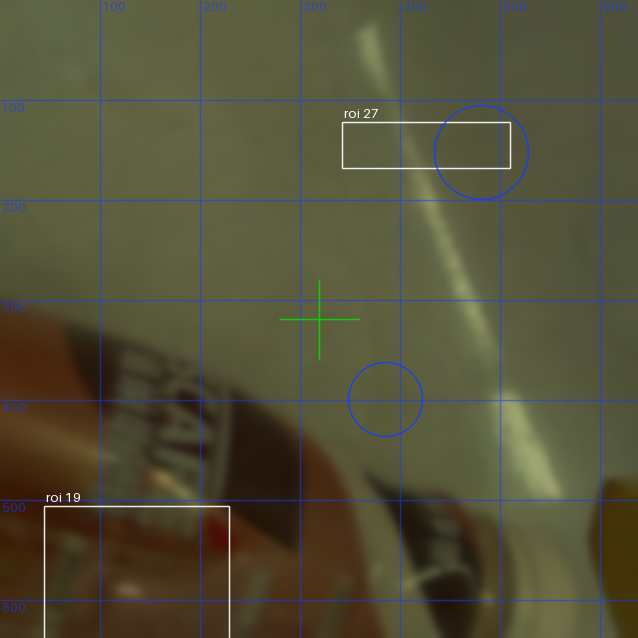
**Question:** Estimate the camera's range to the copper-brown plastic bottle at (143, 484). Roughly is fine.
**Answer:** Around 93 mm.

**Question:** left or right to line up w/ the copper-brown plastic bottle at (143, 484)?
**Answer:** Left.

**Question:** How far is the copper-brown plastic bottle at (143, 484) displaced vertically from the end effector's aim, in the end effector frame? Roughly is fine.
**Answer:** Looks like 4 mm up.

